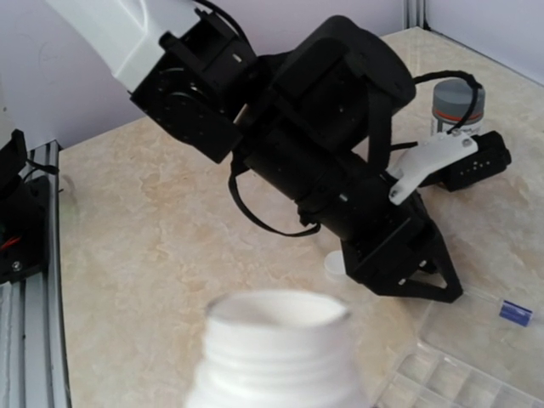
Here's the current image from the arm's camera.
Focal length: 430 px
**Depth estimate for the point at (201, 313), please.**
around 391 millimeters

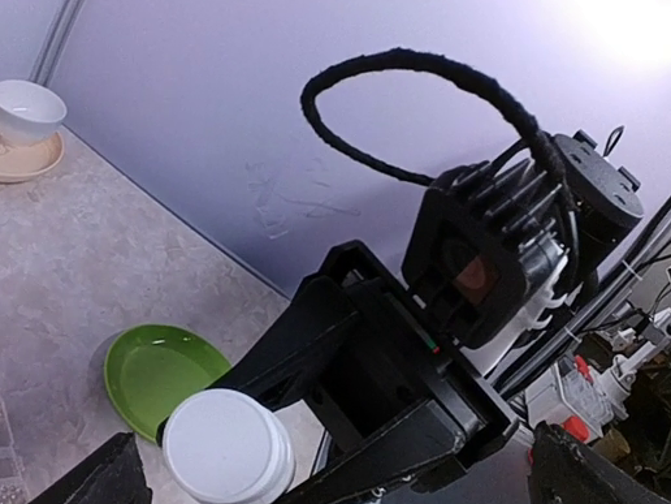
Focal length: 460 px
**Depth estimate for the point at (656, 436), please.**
around 3014 millimeters

